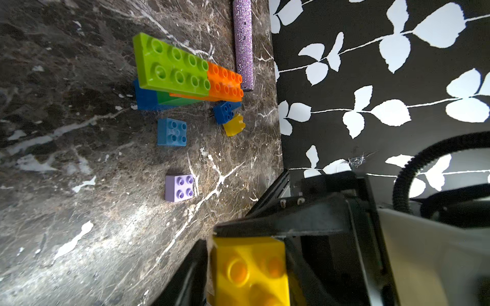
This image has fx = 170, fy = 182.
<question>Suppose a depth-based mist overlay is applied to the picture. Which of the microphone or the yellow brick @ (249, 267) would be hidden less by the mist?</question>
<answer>the yellow brick</answer>
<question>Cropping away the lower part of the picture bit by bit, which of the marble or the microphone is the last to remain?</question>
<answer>the microphone</answer>
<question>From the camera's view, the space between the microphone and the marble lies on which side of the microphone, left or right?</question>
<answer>left</answer>
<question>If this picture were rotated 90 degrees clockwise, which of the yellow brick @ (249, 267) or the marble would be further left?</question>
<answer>the yellow brick</answer>
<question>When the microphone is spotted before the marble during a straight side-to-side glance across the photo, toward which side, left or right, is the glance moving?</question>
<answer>left</answer>
